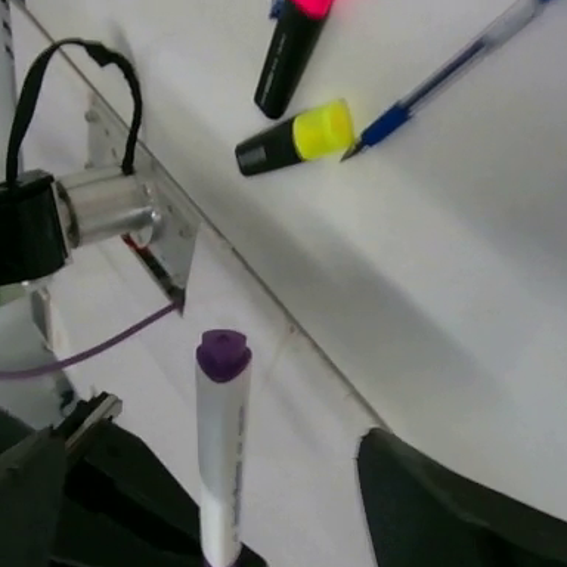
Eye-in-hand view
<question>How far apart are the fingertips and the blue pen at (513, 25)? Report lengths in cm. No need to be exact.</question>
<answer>It measures 21 centimetres.</answer>
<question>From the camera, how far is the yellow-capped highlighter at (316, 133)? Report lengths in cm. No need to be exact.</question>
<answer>Roughly 33 centimetres from the viewpoint.</answer>
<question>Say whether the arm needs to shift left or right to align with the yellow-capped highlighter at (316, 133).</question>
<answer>That's right.</answer>
